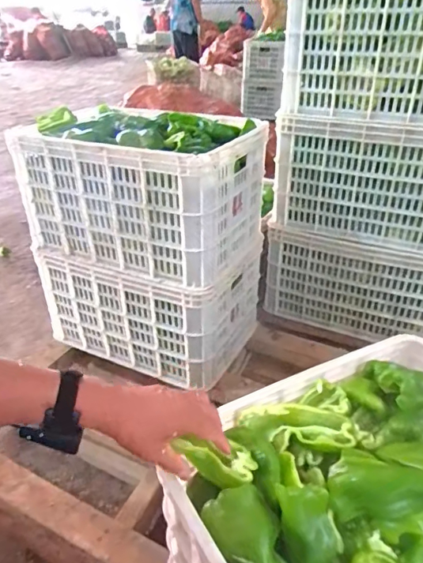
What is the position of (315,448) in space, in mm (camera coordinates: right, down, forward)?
(142, 230, 618)

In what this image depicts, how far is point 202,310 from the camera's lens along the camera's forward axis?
98.5 centimetres

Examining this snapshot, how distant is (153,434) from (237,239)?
1.997ft

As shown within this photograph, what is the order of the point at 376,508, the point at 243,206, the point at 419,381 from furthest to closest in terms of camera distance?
the point at 243,206, the point at 419,381, the point at 376,508

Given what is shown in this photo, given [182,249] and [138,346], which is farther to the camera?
[138,346]

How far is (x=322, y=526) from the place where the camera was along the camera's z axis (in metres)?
0.484

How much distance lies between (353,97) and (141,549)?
0.991 meters

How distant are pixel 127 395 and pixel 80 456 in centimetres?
65.5

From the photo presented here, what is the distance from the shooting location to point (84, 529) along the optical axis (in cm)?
79.8

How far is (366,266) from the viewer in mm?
1158

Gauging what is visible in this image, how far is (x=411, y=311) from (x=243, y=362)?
1.556 feet

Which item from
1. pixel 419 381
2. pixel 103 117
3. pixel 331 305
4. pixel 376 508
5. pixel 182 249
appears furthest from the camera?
pixel 331 305

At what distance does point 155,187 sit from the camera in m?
0.883

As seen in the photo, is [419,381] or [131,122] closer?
[419,381]

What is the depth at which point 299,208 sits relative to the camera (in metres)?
1.187

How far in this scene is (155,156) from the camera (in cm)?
84.6

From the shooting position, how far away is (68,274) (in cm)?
112.8

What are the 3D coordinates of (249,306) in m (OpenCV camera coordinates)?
(0.104, 0.070, 1.242)

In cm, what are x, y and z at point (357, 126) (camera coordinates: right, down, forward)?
(32.4, -34.3, 101.7)

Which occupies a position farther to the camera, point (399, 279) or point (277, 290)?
point (277, 290)

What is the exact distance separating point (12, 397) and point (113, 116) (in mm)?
854

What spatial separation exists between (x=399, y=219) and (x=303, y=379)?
55.2 cm

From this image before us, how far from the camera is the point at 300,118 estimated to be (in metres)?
1.080
